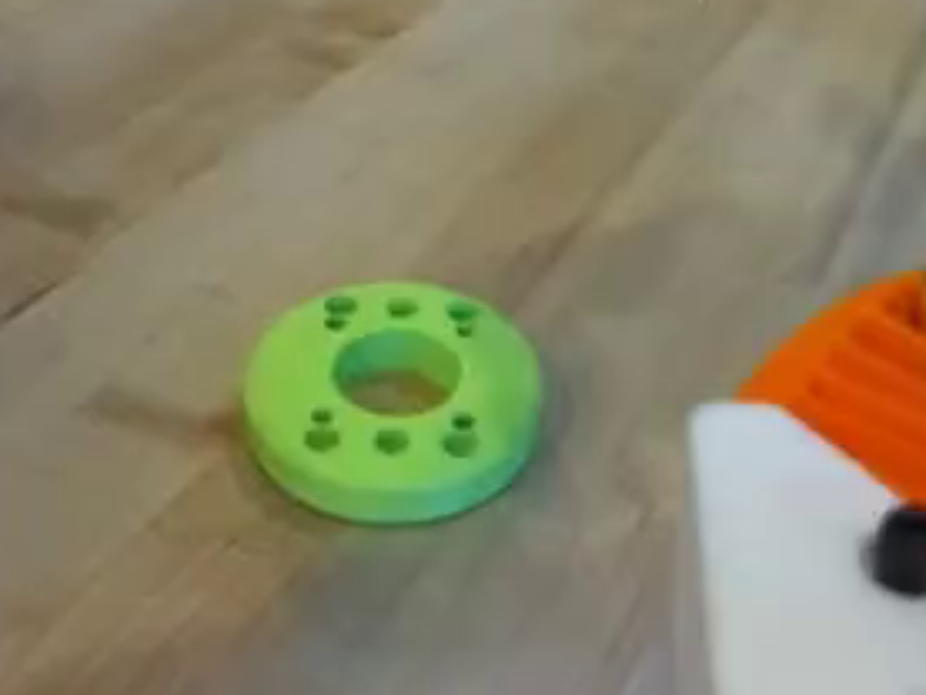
What gripper opening do I need for the green disc at (396, 372)? [m]
Answer:
0.085 m
